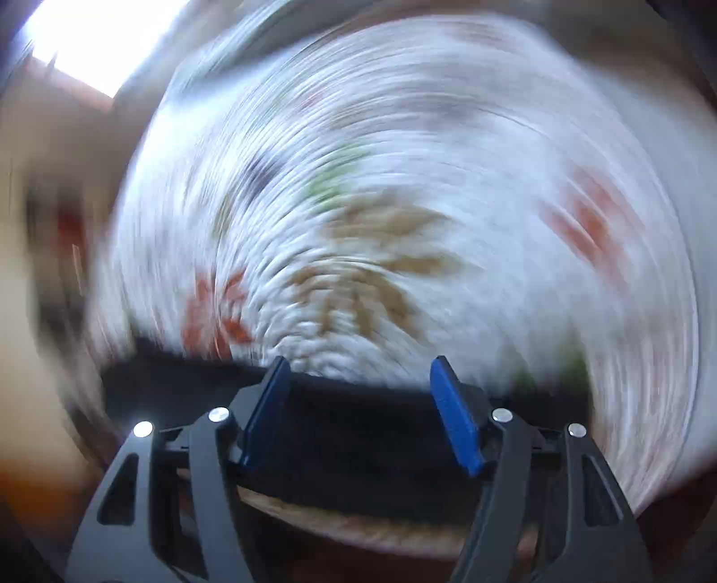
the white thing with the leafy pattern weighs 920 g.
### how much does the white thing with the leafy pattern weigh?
920 g

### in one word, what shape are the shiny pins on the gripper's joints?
round

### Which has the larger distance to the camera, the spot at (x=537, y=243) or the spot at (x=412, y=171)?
spot at (x=412, y=171)

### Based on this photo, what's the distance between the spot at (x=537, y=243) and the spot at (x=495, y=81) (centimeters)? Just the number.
21.6

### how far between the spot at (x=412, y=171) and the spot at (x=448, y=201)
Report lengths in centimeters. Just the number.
5.1

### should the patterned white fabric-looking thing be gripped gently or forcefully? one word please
gently

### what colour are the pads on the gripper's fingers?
they're blue.

